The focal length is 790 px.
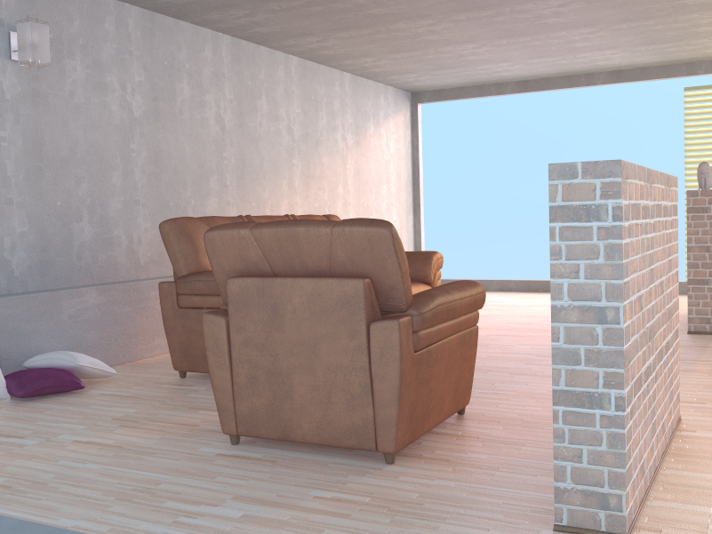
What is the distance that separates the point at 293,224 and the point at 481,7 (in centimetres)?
358

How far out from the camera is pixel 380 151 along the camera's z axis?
9.05 metres

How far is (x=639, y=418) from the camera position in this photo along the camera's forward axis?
2399 millimetres

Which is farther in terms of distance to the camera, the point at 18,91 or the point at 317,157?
the point at 317,157

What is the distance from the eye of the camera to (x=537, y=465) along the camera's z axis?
2874mm

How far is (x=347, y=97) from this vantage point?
8.34 meters

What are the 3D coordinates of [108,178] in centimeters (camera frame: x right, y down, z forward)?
(-168, -60, 538)

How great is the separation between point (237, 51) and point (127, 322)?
8.61 ft

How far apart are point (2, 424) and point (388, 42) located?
463 cm

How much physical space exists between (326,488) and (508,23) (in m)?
4.77

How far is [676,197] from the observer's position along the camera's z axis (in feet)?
10.9

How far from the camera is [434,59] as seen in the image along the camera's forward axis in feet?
25.4

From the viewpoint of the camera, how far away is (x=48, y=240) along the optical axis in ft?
16.2

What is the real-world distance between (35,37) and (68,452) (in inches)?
103

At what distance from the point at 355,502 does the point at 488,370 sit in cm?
222

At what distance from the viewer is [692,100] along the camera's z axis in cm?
831

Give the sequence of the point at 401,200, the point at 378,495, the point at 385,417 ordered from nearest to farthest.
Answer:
the point at 378,495, the point at 385,417, the point at 401,200

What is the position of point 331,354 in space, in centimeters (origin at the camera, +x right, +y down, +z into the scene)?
(-9, 33, 295)

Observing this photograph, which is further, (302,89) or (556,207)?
(302,89)

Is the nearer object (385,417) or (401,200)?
(385,417)

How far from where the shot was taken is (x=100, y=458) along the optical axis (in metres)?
3.15

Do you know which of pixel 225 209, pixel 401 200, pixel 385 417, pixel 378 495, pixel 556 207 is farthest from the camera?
pixel 401 200

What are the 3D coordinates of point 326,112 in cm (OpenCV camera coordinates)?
(-30, -156, 796)
